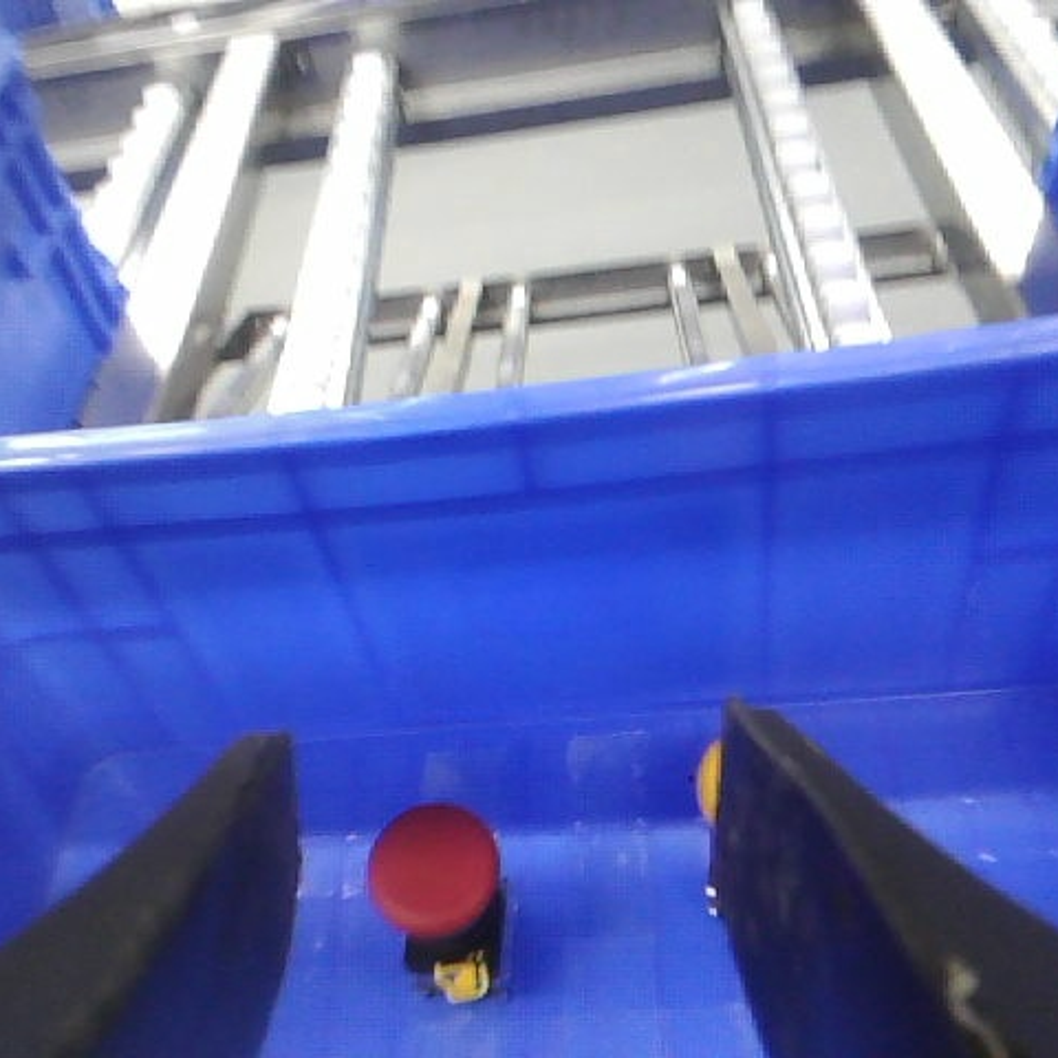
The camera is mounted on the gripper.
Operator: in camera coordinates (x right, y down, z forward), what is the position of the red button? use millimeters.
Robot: [-18, 103, 306]
